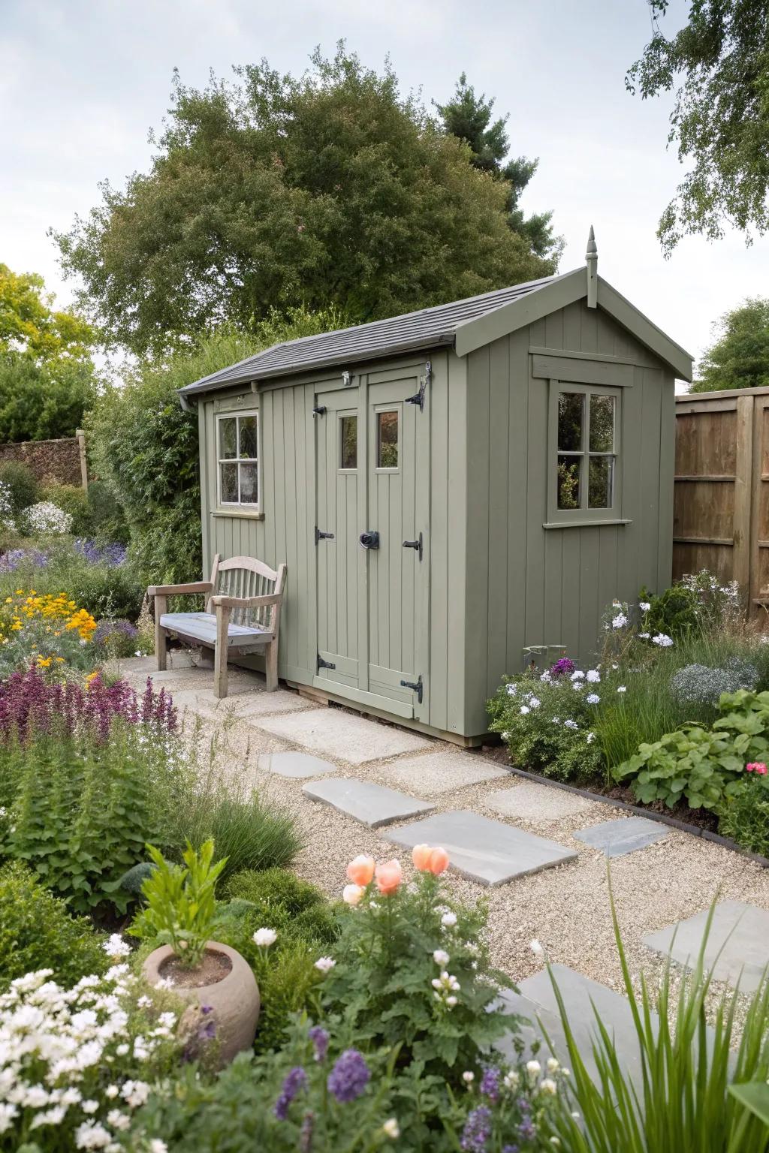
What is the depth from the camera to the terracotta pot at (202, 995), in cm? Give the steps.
Opposite edges: (162, 945), (236, 1056)
True size across the line of sight ≈ 31.5 cm
Size in the image = √((236 − 162)² + (1056 − 945)²) = 133 px
Focal length ≈ 890 px
Depth = focal length × true size ÷ size in the image = 890 × 31.5 ÷ 133 = 210.8 cm
